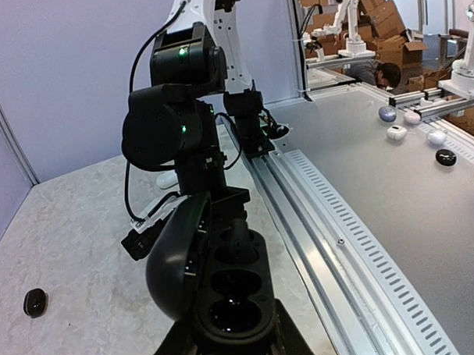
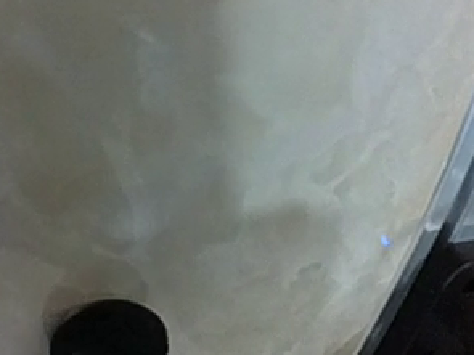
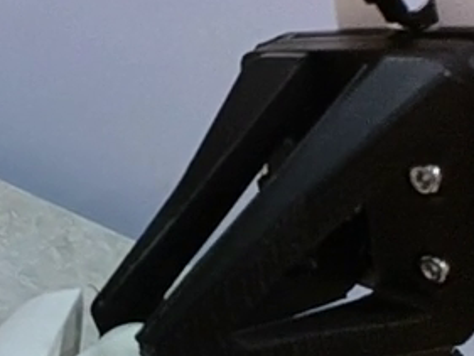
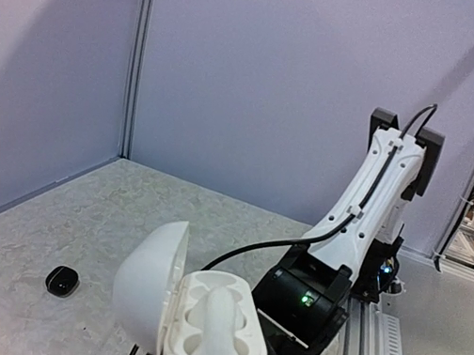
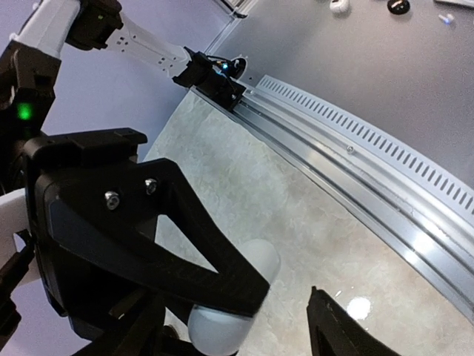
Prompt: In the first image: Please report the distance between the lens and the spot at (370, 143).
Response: 56.0 cm

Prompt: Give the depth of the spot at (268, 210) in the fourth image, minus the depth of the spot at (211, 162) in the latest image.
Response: 29.6 cm

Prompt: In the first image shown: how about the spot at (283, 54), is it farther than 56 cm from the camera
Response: yes

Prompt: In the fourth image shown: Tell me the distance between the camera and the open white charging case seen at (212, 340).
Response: 6.3 cm

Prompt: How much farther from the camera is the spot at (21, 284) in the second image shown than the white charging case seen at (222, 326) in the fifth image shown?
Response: 2.3 cm

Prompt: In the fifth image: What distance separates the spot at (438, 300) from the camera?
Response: 21.3 cm

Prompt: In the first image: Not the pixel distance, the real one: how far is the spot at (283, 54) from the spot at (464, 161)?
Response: 61.2 cm

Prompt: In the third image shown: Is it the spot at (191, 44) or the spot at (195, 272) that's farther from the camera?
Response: the spot at (191, 44)

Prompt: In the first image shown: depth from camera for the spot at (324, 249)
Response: 36.0 cm

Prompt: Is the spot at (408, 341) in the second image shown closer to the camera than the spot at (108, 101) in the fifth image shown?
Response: yes

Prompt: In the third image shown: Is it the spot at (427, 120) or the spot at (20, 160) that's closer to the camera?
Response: the spot at (427, 120)

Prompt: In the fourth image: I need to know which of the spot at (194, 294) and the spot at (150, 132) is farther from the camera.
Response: the spot at (150, 132)

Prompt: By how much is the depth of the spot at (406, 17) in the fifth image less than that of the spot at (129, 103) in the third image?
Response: 46.6 cm

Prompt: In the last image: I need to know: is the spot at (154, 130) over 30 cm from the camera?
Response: yes

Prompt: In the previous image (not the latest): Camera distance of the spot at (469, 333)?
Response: 52.4 cm

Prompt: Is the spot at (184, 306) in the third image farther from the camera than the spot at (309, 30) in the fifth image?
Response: no

